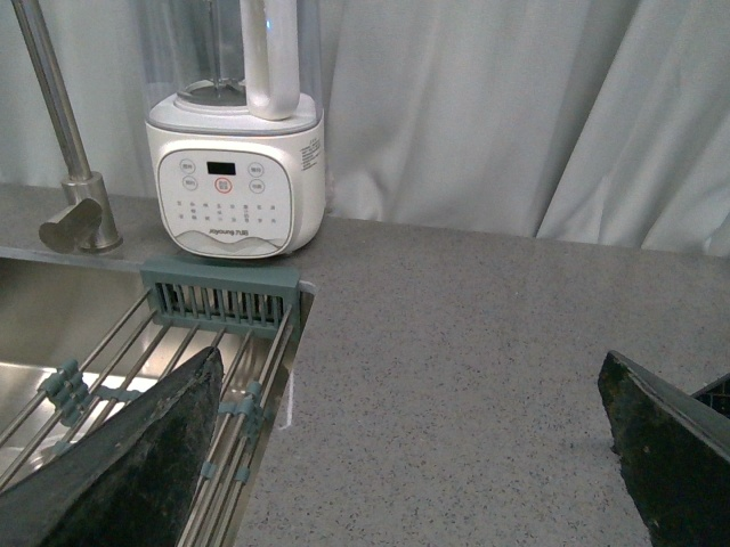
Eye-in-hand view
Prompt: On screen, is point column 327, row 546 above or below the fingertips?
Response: below

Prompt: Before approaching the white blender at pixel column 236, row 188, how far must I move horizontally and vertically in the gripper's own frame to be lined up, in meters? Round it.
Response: left: 0.15 metres; down: 0.09 metres

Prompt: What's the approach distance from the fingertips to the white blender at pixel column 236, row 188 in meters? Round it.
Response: 0.40 metres

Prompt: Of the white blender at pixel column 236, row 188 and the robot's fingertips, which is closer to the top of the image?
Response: the white blender at pixel column 236, row 188

